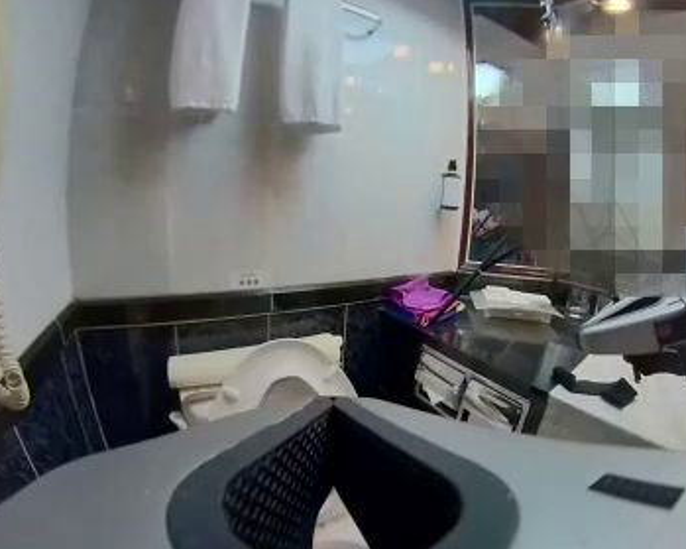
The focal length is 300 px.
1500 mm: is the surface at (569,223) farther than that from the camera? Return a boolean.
False
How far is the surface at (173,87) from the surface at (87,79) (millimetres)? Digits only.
216
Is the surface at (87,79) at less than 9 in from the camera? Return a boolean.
False
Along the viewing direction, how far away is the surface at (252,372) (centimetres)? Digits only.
55.6
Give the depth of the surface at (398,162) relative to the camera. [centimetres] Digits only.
84.2
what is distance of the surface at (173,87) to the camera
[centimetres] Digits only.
45.1
